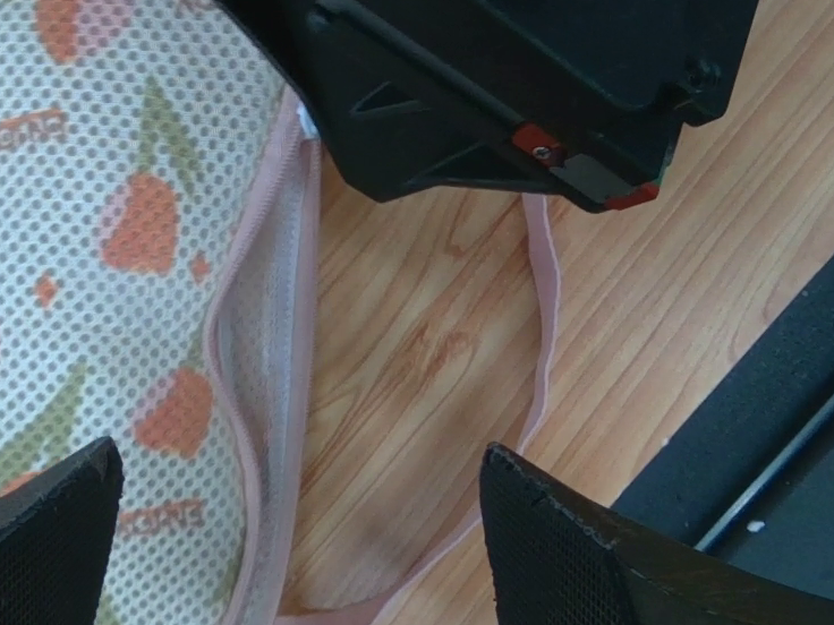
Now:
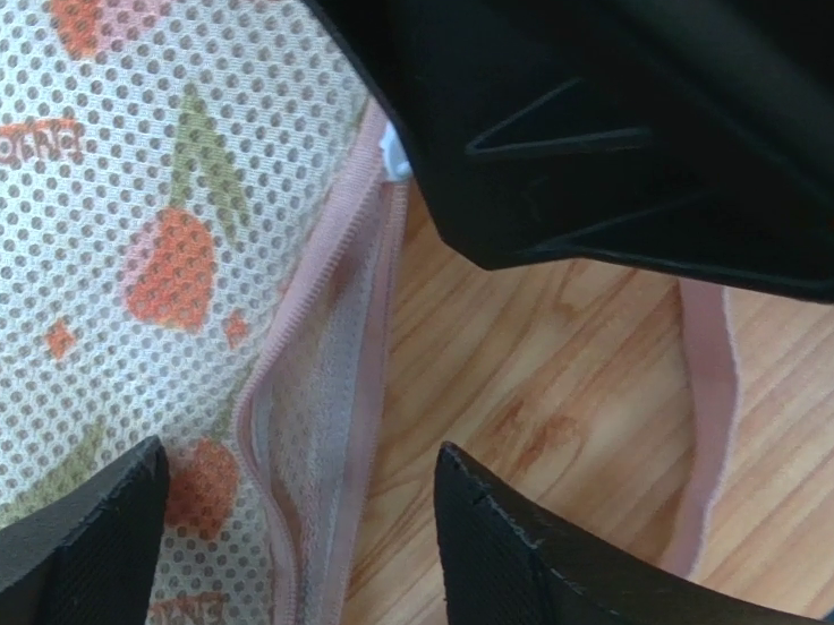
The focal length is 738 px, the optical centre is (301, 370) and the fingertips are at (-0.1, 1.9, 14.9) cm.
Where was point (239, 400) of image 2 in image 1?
[206, 330]
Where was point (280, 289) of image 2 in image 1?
[232, 231]
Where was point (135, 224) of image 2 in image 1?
[109, 188]
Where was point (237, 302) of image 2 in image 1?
[199, 246]
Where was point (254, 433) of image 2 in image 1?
[221, 358]
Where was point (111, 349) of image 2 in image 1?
[89, 296]
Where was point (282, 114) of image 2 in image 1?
[223, 94]
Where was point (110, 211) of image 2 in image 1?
[88, 178]
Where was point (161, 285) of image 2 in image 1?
[132, 238]
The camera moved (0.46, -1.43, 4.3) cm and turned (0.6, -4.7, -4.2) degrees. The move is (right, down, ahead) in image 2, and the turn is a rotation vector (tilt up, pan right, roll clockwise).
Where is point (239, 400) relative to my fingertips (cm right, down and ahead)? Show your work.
Same point in image 1: (206, 330)
Lens distortion: small
Corrected for the turn = (206, 330) rotated by (-0.6, 4.7, 4.2) degrees = (270, 333)
Parallax in y = 333 - 400 = -67 px
Pixels from centre = 333 - 370 = -37 px
Depth = (focal length * move down - pixels from centre * move ahead) / parallax = (738 * (-1.43) - (-37) * 4.3) / (-67) = (-1055.34 - (-159.1)) / (-67) = -896.24 / (-67) = 13.4 cm
Right of the camera = (x - centre x) * depth / focal length = (239 - 301) * 13.4 / 738 = -1.1 cm
Down from the camera = (y - centre y) * depth / focal length = (400 - 370) * 13.4 / 738 = 0.5 cm
From the fingertips = (right, down, depth) - fingertips = (-1.1, 0.5, 13.4) - (-0.1, 1.9, 14.9) = (-1.0, -1.4, -1.5) cm
Between the fingers? no
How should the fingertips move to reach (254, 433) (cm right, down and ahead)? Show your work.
Same point in image 1: (221, 358)
Lens distortion: small
Corrected for the turn = (221, 358) rotated by (-0.6, 4.7, 4.2) degrees = (283, 362)
Parallax in y = 362 - 433 = -71 px
Pixels from centre = 362 - 370 = -8 px
Depth = (focal length * move down - pixels from centre * move ahead) / parallax = (738 * (-1.43) - (-8) * 4.3) / (-71) = (-1055.34 - (-34.4)) / (-71) = -1020.94 / (-71) = 14.4 cm
Right of the camera = (x - centre x) * depth / focal length = (254 - 301) * 14.4 / 738 = -0.9 cm
Down from the camera = (y - centre y) * depth / focal length = (433 - 370) * 14.4 / 738 = 1.2 cm
From the fingertips = (right, down, depth) - fingertips = (-0.9, 1.2, 14.4) - (-0.1, 1.9, 14.9) = (-0.8, -0.7, -0.5) cm
Between the fingers? yes
